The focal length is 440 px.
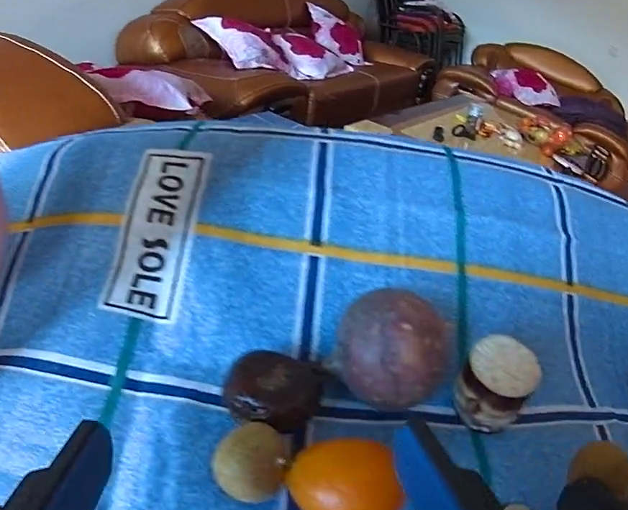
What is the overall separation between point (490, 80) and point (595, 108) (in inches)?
34.45

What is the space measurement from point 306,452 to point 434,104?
77.50 inches

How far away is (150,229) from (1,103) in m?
0.749

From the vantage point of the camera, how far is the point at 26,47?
0.765 metres

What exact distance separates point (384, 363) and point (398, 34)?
389.0 centimetres

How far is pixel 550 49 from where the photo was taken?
321.5cm

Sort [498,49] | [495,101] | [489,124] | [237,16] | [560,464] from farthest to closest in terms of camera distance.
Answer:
[498,49]
[495,101]
[237,16]
[489,124]
[560,464]

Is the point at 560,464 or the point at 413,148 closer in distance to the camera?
the point at 560,464

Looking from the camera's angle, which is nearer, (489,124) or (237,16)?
(489,124)

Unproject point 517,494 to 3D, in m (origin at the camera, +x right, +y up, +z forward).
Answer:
(0.088, -0.094, 0.149)

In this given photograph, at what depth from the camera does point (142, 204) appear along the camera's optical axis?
21.1 centimetres

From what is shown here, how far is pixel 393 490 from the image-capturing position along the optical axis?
0.413 ft

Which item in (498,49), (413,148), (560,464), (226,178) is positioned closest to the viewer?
(560,464)

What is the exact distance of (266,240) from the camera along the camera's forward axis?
215 mm

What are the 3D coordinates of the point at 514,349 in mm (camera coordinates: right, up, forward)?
(90, -39, 177)

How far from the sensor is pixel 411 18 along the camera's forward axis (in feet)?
10.817

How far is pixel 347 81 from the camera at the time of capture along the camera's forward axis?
7.519ft

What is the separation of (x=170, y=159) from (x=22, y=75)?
2.574 feet

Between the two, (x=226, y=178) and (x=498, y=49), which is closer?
(x=226, y=178)

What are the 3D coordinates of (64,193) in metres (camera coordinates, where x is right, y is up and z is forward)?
(-0.134, 0.038, 0.212)

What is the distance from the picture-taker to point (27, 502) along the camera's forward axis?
6.2cm

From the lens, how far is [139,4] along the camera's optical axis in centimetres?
198.4

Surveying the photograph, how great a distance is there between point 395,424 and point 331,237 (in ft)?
0.315
